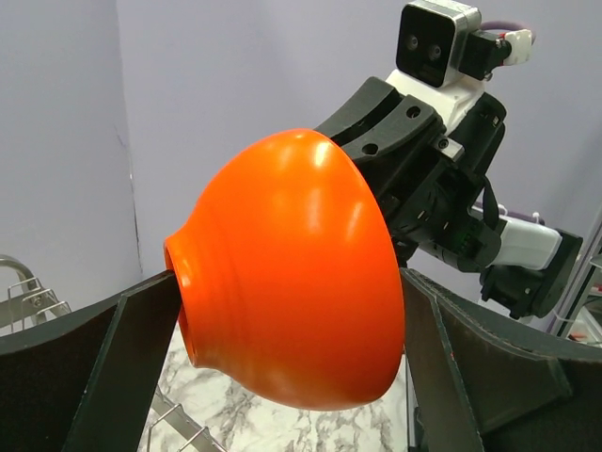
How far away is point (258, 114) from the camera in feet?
2.595

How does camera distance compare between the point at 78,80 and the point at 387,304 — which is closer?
the point at 387,304

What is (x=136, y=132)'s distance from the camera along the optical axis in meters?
0.864

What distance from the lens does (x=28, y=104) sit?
2.020 feet

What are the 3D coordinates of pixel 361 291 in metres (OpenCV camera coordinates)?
(0.017, 0.018, 0.110)

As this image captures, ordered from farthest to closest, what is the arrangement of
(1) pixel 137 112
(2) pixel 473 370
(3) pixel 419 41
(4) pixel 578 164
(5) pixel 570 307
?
(1) pixel 137 112
(5) pixel 570 307
(4) pixel 578 164
(3) pixel 419 41
(2) pixel 473 370

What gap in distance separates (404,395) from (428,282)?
2.490 ft

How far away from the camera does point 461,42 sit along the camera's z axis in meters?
0.209

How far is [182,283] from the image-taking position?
118 mm

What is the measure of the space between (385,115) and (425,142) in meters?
0.030

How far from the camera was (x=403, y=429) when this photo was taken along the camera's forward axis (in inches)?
27.81

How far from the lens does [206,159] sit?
2.822ft

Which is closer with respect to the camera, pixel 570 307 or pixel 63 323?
pixel 63 323

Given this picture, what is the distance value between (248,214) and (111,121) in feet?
2.762

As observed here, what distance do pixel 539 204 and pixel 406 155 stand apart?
26.07 inches

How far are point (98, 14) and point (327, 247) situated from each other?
33.29 inches

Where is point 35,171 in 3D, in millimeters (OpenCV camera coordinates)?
(-484, -106, 656)

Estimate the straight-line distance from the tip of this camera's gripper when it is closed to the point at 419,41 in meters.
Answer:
0.170

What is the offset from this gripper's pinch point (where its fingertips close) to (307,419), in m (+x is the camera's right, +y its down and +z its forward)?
(0.012, 0.344, 0.556)

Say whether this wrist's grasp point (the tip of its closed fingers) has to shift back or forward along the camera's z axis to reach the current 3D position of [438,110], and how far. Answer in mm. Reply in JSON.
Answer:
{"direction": "forward", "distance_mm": 74}

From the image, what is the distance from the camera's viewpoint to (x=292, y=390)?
0.119m

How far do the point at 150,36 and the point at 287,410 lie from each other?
0.812m

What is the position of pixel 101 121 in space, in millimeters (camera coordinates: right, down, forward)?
(-435, -235, 782)

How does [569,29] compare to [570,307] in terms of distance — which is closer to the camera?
[569,29]

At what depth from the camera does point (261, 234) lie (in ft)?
0.361

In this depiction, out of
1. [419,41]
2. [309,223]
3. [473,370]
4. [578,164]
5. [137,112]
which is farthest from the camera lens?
[137,112]

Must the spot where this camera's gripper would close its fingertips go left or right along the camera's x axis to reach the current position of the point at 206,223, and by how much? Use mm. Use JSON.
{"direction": "left", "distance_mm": 25}
